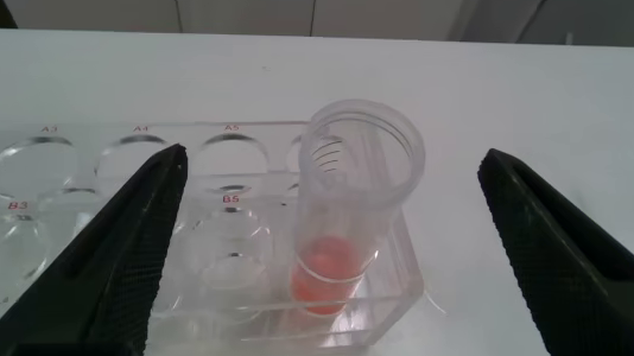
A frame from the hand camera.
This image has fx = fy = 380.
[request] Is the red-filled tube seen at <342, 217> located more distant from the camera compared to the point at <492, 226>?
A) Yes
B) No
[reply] B
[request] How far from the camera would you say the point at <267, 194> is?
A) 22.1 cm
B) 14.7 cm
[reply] B
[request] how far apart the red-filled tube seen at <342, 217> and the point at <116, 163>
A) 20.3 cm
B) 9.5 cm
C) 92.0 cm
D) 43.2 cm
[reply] B
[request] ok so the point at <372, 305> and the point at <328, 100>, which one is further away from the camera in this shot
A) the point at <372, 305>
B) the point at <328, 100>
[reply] B
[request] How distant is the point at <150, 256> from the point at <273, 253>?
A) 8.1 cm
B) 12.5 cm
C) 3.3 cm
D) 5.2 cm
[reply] D
